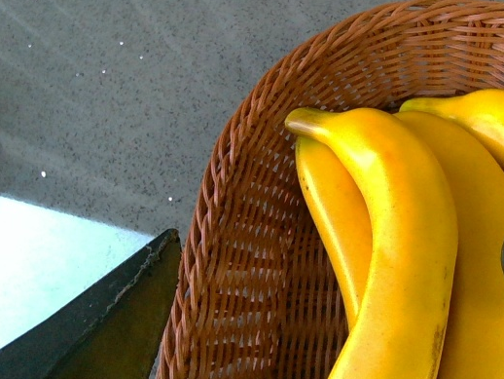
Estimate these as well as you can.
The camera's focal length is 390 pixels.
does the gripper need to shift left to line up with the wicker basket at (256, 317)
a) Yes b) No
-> a)
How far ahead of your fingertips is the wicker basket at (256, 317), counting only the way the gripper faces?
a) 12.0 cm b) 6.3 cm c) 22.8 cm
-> b)
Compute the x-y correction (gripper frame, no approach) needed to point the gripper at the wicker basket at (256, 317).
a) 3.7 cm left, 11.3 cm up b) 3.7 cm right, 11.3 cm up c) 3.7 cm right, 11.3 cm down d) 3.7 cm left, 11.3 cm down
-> d)
